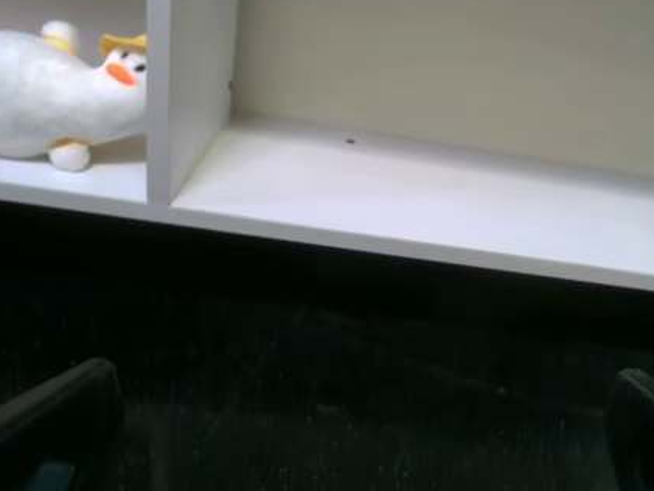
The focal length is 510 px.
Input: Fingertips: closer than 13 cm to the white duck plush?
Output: No
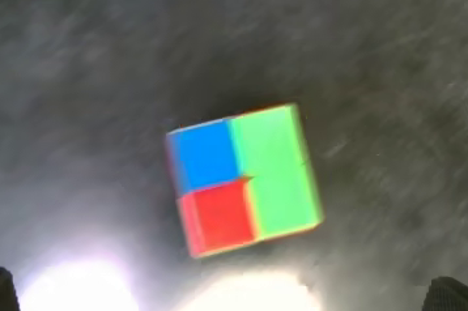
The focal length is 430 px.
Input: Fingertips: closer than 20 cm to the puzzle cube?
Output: Yes
